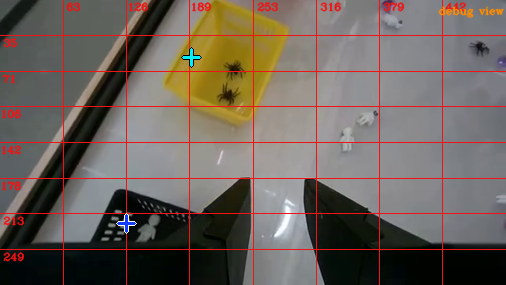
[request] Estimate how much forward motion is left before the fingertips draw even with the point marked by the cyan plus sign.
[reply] 25.6cm
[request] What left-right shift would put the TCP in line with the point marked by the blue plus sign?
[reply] left: 15.3cm
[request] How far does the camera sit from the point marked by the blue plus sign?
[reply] 28.2cm
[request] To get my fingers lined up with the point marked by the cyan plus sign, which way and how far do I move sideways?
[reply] left: 9.4cm
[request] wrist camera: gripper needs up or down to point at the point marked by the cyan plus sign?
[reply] up
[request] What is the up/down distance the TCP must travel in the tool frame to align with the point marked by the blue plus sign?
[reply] down: 12.3cm
